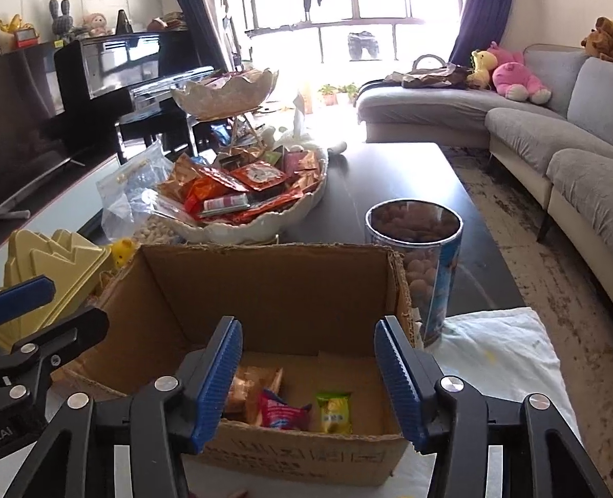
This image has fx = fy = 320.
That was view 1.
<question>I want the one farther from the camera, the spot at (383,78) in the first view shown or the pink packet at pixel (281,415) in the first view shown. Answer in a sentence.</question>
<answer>Between the spot at (383,78) in the first view shown and the pink packet at pixel (281,415) in the first view shown, the more distant from the lens is the spot at (383,78) in the first view shown.</answer>
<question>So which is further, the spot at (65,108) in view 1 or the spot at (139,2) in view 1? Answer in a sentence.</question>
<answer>Out of the spot at (65,108) in view 1 and the spot at (139,2) in view 1, the one further from the camera is the spot at (139,2) in view 1.</answer>
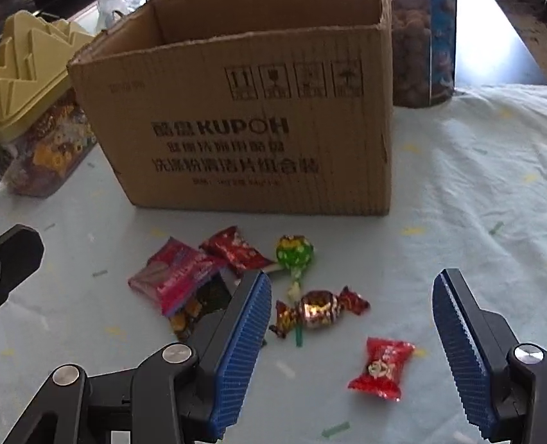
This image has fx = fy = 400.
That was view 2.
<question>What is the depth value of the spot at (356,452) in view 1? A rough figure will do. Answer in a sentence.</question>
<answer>The spot at (356,452) in view 1 lies at roughly 13 cm from the camera.</answer>
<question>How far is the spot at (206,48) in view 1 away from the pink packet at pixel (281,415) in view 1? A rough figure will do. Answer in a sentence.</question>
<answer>As the crow flies, the spot at (206,48) in view 1 to the pink packet at pixel (281,415) in view 1 is 268 cm.</answer>
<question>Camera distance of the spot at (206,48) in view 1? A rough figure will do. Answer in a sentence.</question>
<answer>The spot at (206,48) in view 1 lies at roughly 210 cm from the camera.</answer>
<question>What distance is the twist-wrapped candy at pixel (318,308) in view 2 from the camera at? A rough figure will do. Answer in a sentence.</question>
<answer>Relative to the camera, the twist-wrapped candy at pixel (318,308) in view 2 sits at a depth of 23 cm.</answer>
